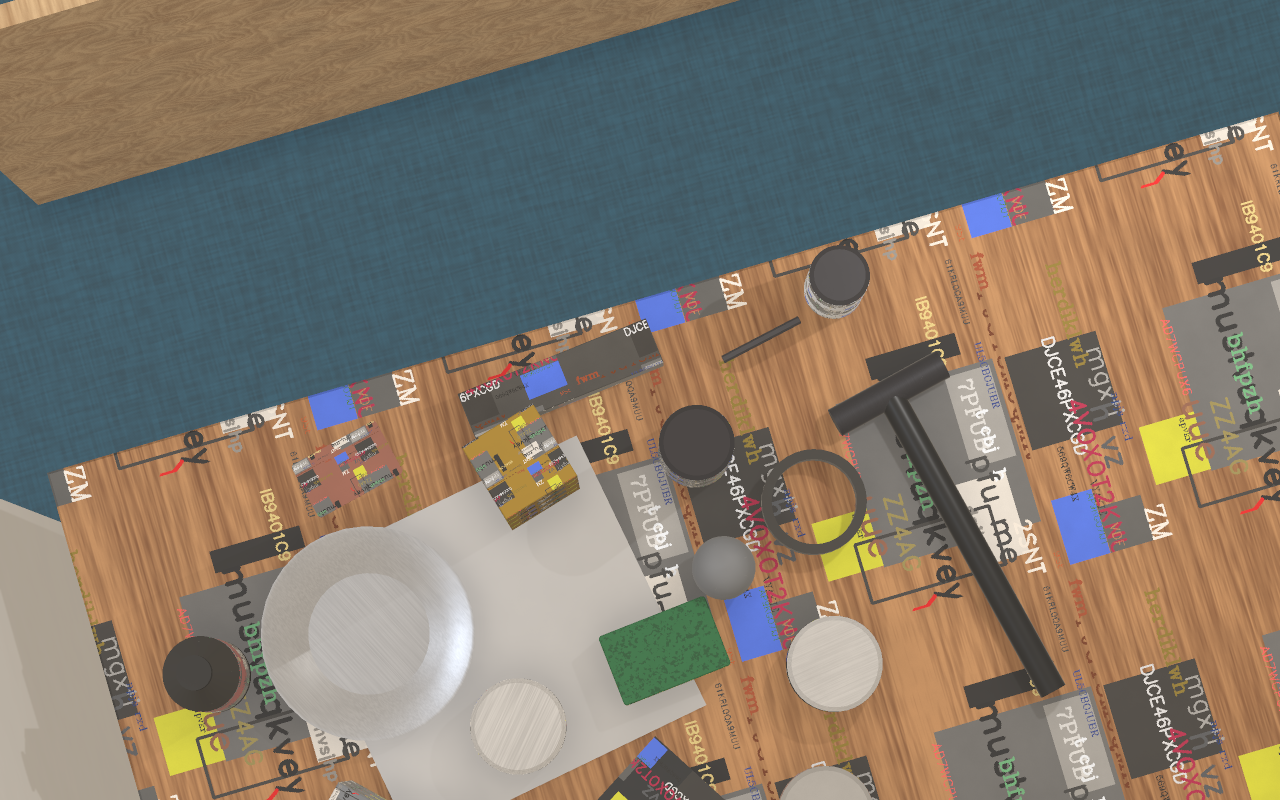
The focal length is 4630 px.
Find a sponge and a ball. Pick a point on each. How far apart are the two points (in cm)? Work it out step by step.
Sponge: pixel (664, 650), depth: about 410.4 cm
Ball: pixel (723, 568), depth: about 408.2 cm
Offset in the image plane: about 9.0 cm
Depth offset = 410.4 - 408.2 = 2.2 cm
Distance = sqrt(offset in the image plane^2 + depth offset^2) = sqrt(9.0^2 + 2.2^2) = 9.3 cm
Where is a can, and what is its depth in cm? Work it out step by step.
Pixel: (836, 281)
Edge pixels: (809, 271), (864, 293)
Size in the image = sqrt((864 - 809)^2 + (293 - 271)^2) = 59 px
True size: about 5.1 cm
Distance from the camera = focal length * true size / size in the image = 4630 * 5.1 / 59 = 400.2 cm
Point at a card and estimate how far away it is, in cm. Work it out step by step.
Pixel: (347, 469)
Edge pixels: (305, 492), (388, 446)
Size in the image = sqrt((388 - 305)^2 + (492 - 446)^2) = 95 px
True size: about 8.5 cm
Distance from the camera = focal length * true size / size in the image = 4630 * 8.5 / 95 = 414.3 cm
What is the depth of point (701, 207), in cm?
492.3
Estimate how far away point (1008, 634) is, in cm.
411.6
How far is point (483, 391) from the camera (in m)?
4.112
